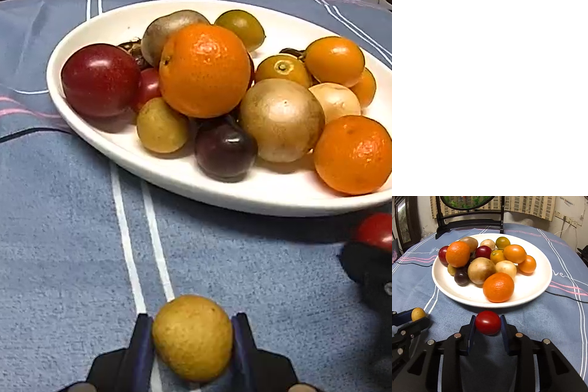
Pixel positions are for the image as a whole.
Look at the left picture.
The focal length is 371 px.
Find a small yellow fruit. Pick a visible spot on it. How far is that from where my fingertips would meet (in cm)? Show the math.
Where the fingertips would meet: at (189, 325), depth ≈ 13.1 cm
Small yellow fruit: at (192, 337), depth ≈ 10.4 cm
Ahead = object depth − fingertip depth = 10.4 − 13.1 = -2.7 cm
Right of the fingertips ≈ 0.1 cm
Down from the fingertips ≈ -0.4 cm
Straight-line distance = √(ahead² + right² + down²) = √((-2.7)² + 0.1² + (-0.4)²) = 2.7 cm
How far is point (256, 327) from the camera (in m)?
0.143
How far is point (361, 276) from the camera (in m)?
0.152
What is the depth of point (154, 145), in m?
0.180
